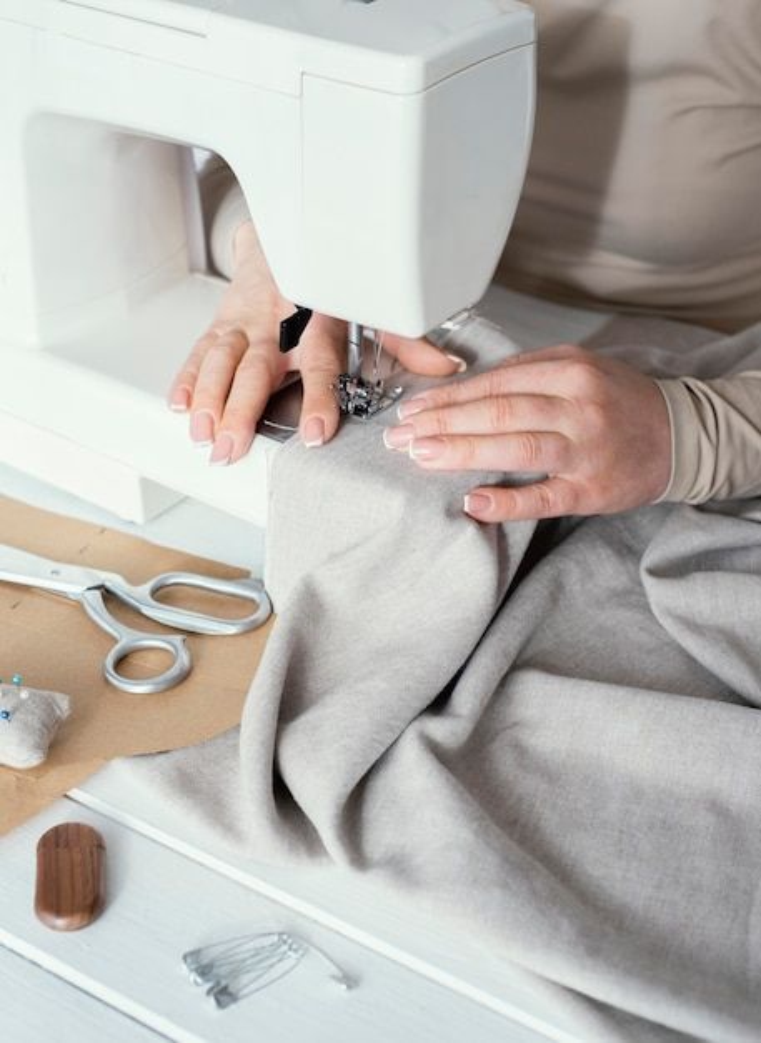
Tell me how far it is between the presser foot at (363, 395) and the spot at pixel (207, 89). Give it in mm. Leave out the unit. 177
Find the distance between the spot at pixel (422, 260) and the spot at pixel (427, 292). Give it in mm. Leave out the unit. 18
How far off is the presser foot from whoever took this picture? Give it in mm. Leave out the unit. 1163
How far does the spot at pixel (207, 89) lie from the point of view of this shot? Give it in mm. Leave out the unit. 1079
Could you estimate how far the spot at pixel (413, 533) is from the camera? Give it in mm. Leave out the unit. 1107
